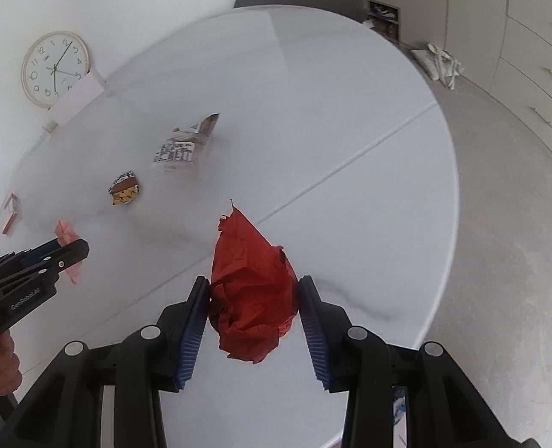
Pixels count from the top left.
**Question:** When you look at this photo, can you tell me which of the two, the crumpled red paper located at [252, 291] or the pink paper located at [66, 232], is positioned farther away from the camera that took it?
**Answer:** pink paper

**Question:** How far does the camera sit from the spot at [239, 44], in centimeters?
**Answer:** 46.8

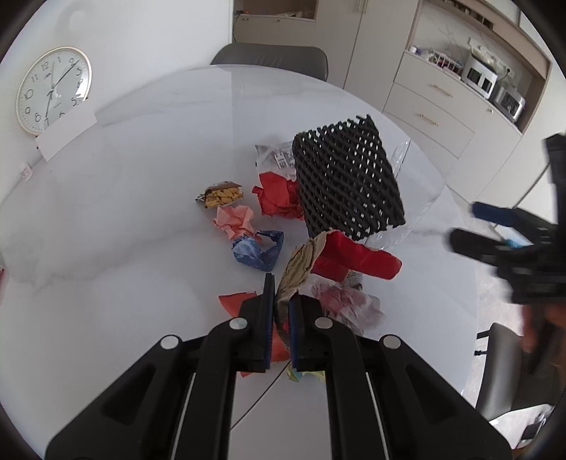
**Question:** When you look at this photo, can you tell me which of the two, the spot at [267, 308] or the blue wrapper located at [258, 249], is positioned farther away from the camera that took it?
**Answer:** blue wrapper located at [258, 249]

**Question:** How far does the camera sit from the spot at [148, 293], in centimeters?
**Answer:** 19.4

